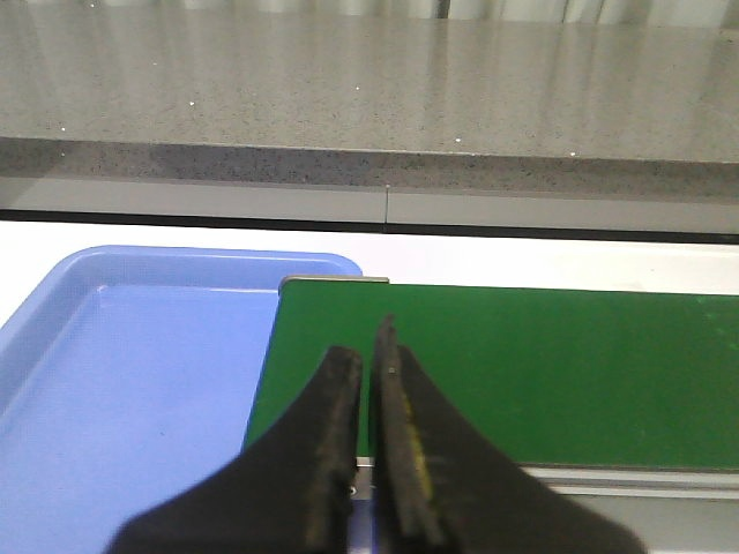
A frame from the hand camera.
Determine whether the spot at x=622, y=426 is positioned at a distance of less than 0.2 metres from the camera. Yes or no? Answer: no
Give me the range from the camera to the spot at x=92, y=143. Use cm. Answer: about 56.2 centimetres
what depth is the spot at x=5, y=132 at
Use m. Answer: about 0.571 metres
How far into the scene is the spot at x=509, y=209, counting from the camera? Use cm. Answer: about 59.3 centimetres
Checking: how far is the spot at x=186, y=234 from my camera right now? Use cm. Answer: about 59.8 centimetres
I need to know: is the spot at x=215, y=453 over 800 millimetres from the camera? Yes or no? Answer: no
